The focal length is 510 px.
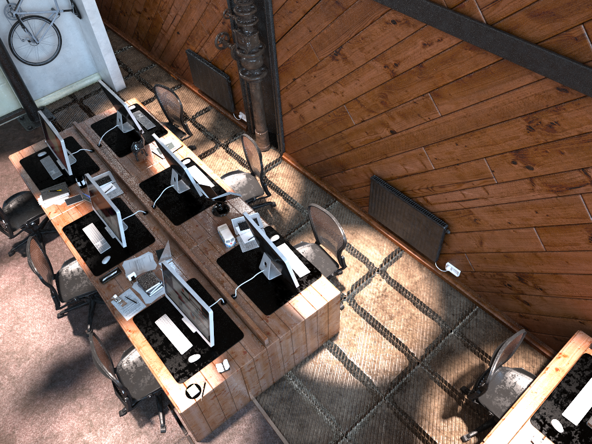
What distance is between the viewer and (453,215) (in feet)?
16.5

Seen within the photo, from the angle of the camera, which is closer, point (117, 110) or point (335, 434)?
point (335, 434)

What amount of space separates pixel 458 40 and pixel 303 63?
208 cm

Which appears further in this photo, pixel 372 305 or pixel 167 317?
pixel 372 305

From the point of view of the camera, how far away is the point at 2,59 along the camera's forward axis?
7057 mm

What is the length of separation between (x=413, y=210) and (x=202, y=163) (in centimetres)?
247

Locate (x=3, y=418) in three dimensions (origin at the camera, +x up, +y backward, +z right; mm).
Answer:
(-1880, -4897, -2797)

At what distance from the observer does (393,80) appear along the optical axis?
4647 millimetres

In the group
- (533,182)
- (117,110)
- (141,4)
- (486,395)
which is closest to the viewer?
(533,182)

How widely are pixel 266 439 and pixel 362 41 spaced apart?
12.2 feet

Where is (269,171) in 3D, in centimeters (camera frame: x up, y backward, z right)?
(68, -693, -36)

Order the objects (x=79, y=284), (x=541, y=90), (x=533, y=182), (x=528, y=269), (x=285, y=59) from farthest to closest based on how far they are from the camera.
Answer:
(x=285, y=59), (x=79, y=284), (x=528, y=269), (x=533, y=182), (x=541, y=90)

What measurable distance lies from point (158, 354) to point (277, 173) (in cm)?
317

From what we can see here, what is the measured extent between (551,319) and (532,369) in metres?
0.55

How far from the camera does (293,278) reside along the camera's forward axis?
4581 mm

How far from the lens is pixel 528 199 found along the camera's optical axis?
13.8ft

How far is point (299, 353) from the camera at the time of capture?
498cm

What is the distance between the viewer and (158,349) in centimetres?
447

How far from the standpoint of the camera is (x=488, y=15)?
3.58 meters

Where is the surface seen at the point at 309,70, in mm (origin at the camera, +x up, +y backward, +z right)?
(1640, -5562, 147)

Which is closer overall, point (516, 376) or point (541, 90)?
point (541, 90)

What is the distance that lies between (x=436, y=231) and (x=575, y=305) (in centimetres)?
141

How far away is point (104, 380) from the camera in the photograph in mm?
5099
